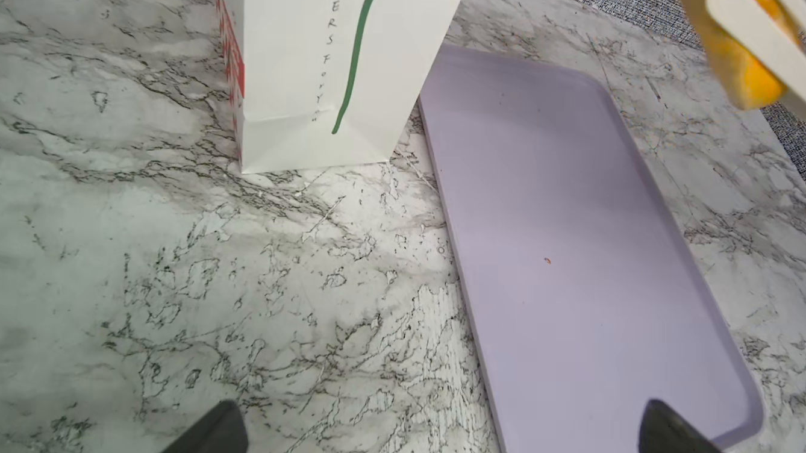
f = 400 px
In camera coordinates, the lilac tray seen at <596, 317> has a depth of 33.5cm.
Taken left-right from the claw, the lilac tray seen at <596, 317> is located 13.3cm to the right.
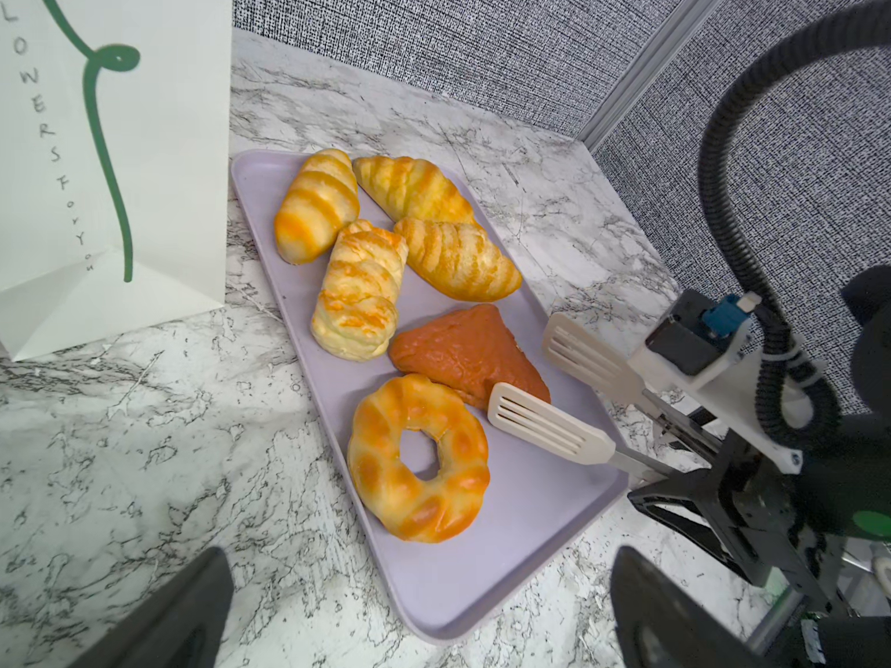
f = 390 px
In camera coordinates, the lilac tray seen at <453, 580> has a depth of 25.1cm.
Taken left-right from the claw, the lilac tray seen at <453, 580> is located 2.5cm to the right.
